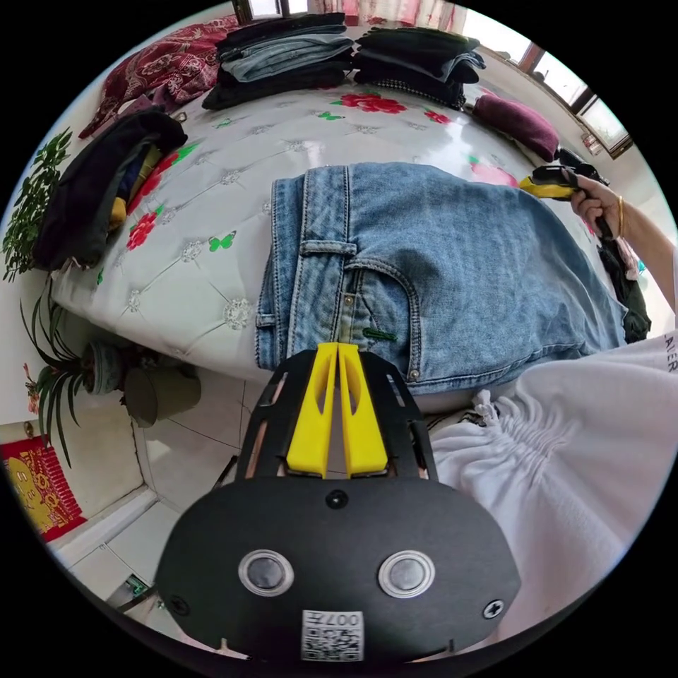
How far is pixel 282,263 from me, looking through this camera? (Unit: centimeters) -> Around 16.5 centimeters
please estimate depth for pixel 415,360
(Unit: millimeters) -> Around 163 millimeters
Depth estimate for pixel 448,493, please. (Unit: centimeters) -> Around 4.5 centimeters
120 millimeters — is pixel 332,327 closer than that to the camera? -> No
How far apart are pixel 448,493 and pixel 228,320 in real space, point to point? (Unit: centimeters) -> Around 21.3 centimeters
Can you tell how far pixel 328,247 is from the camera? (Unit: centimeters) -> Around 15.3 centimeters
